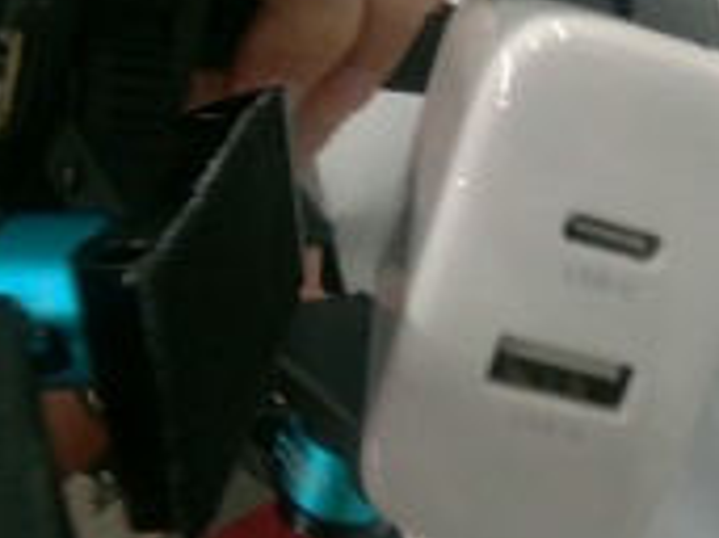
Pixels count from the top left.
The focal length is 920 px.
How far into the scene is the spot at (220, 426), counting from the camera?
8.7 cm

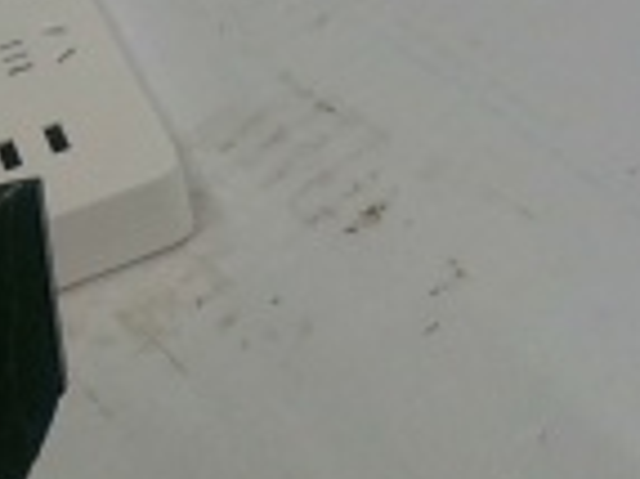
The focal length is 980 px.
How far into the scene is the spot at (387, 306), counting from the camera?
27.2 cm

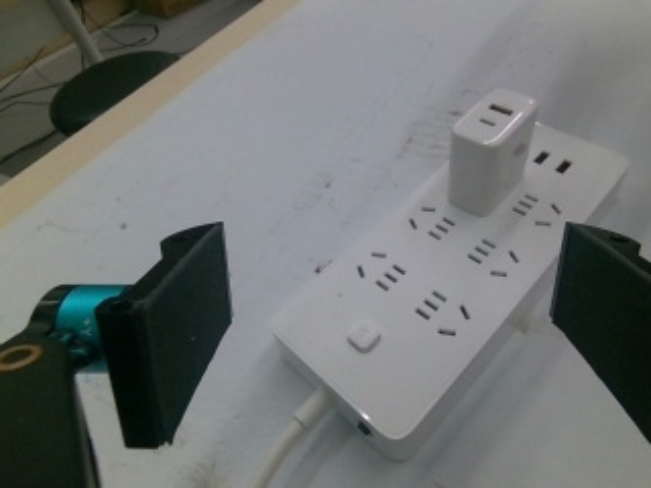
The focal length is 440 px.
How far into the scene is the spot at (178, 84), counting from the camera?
47.6 cm

